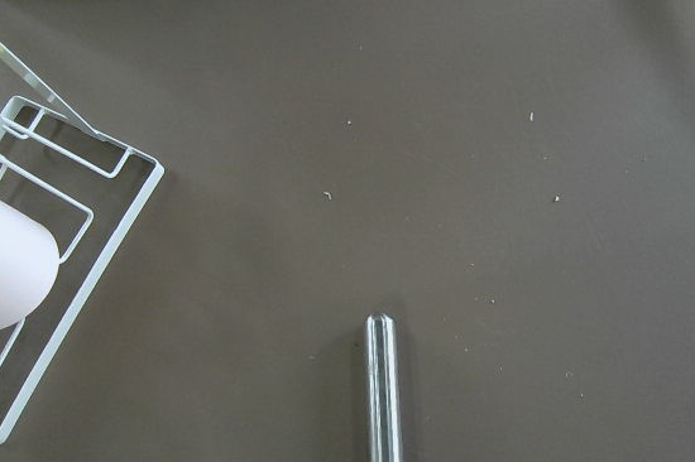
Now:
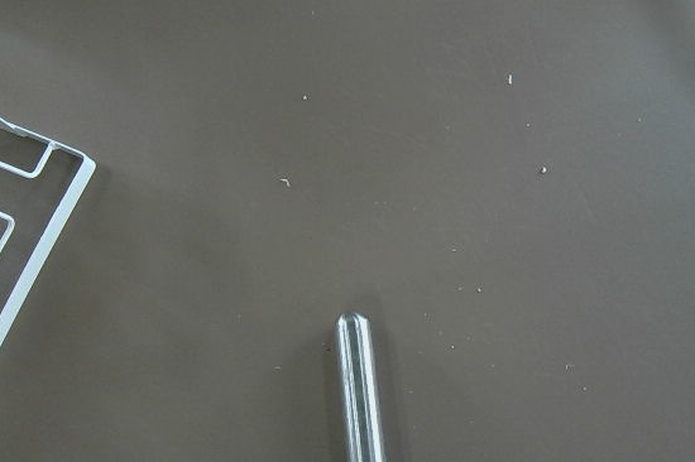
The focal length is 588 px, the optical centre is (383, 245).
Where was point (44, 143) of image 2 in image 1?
[122, 148]
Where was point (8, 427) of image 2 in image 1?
[75, 392]
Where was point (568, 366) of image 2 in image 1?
[568, 374]
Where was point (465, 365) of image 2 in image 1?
[477, 366]
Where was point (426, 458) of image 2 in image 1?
[437, 446]
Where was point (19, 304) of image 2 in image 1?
[92, 287]
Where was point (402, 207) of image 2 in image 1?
[429, 224]
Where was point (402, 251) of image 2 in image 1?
[427, 262]
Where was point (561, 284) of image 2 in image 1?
[566, 301]
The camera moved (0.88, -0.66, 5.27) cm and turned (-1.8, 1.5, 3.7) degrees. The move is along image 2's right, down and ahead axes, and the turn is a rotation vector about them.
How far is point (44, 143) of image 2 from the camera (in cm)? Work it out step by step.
Same point in image 1: (122, 148)
Lens distortion: small
Corrected for the turn = (122, 148) rotated by (1.8, -1.5, -3.7) degrees = (95, 146)
Shift in x = 95 − 44 = 51 px
Pixels from centre = 95 − 383 = -288 px
Depth = (focal length × move right − pixels from centre × move ahead) ÷ shift = (588 × 0.88 − (-288) × 5.27) ÷ 51 = (517.44 − (-1517.76)) ÷ 51 = 2035.2 ÷ 51 = 39.9 cm
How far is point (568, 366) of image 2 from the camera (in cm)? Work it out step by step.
Same point in image 1: (568, 374)
Lens distortion: small
Corrected for the turn = (568, 374) rotated by (1.8, -1.5, -3.7) degrees = (557, 342)
Shift in y = 342 − 366 = -24 px
Pixels from centre = 342 − 245 = 97 px
Depth = (focal length × move down − pixels from centre × move ahead) ÷ shift = (588 × (-0.66) − 97 × 5.27) ÷ (-24) = (-388.08 − 511.19) ÷ (-24) = -899.27 ÷ (-24) = 37.5 cm
